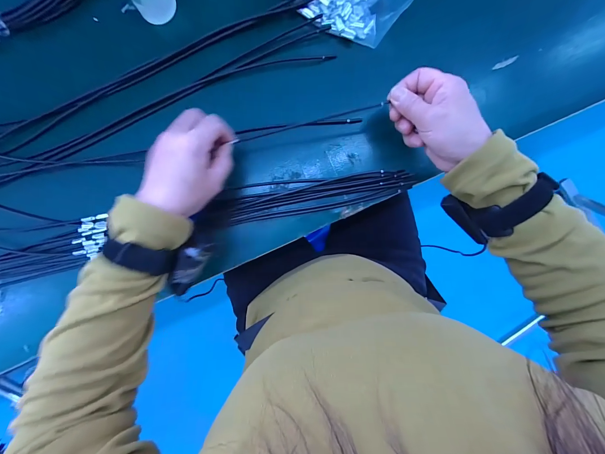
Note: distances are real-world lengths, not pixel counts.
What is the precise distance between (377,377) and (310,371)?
4.2 centimetres

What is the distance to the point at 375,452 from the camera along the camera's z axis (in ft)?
0.448

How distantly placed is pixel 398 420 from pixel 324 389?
1.66 inches

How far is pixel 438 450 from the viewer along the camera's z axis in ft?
0.439

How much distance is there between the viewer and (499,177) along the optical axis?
0.242 metres

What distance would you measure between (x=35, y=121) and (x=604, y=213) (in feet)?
5.759

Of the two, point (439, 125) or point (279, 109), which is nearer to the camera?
point (439, 125)

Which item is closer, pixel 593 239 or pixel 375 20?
pixel 593 239

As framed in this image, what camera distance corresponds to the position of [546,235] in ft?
0.790

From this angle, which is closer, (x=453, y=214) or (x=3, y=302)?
(x=453, y=214)

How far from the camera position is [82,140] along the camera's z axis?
0.356 m

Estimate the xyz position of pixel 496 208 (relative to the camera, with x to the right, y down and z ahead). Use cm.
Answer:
(19.2, -1.8, 26.2)

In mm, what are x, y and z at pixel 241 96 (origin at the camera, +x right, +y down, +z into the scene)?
(-87, -183, 372)

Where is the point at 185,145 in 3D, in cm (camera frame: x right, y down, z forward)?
(-11.4, -7.9, 25.6)

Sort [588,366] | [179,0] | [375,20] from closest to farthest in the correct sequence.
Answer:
[588,366]
[375,20]
[179,0]

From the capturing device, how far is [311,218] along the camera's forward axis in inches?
14.29

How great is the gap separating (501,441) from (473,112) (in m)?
0.248

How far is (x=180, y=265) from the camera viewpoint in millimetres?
282

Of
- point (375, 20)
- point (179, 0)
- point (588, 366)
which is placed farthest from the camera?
point (179, 0)

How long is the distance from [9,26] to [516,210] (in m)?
0.632

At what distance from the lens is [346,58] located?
352 mm

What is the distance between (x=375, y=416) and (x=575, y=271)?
235 mm

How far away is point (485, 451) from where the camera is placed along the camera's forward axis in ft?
0.423
